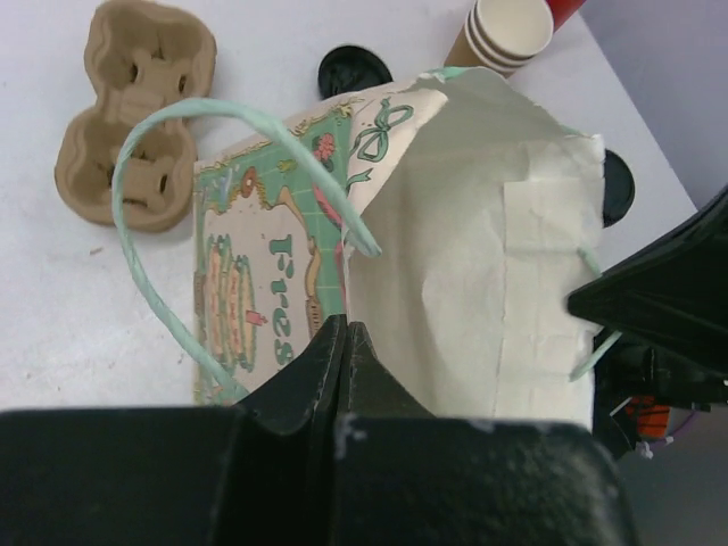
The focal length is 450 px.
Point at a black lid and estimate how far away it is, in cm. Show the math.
Pixel: (349, 68)
Opposite edges: (318, 76), (381, 61)
Size in the image = sqrt((381 - 318)**2 + (76 - 61)**2) = 65 px
Physical size ~ 7.7 cm
Distance = focal length * physical size / size in the image = 450 * 7.7 / 65 = 53.3 cm
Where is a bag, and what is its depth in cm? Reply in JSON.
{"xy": [476, 193], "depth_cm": 27.0}
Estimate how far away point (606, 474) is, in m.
0.031
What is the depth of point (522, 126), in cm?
23.6
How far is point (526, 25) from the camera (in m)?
0.458
